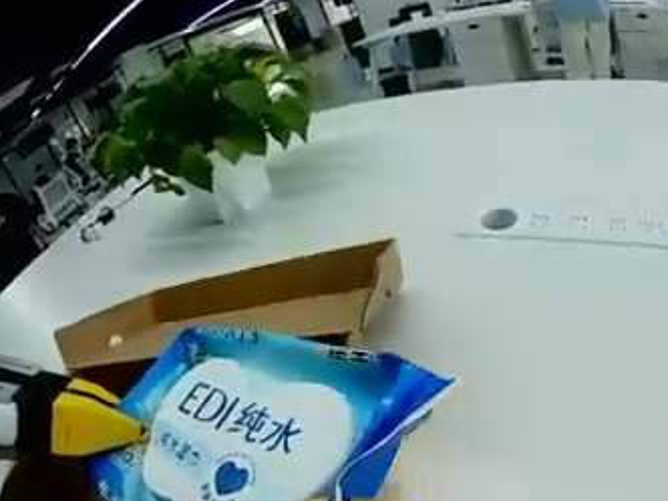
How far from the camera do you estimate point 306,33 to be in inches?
208.67

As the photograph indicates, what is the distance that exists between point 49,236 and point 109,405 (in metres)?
5.340

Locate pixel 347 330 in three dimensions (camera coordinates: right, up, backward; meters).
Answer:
(0.007, -0.045, -0.235)

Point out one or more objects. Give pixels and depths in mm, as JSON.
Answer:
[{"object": "white table", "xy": [658, 324], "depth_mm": 247}]

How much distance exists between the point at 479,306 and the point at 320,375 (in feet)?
0.726

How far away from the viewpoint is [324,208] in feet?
1.999

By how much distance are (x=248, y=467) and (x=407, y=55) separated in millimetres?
4609

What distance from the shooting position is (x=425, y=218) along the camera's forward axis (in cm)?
48.5

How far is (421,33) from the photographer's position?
12.910ft

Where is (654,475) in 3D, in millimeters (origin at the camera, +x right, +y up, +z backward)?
(187, -120, -166)

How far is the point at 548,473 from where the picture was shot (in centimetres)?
20.1

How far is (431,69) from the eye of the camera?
410.8cm

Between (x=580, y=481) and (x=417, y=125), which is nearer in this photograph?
(x=580, y=481)

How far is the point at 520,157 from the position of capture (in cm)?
53.0

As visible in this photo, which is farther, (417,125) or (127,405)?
(417,125)

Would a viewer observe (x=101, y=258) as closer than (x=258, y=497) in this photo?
No

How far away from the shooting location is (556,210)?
408 mm

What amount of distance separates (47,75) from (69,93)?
480 mm
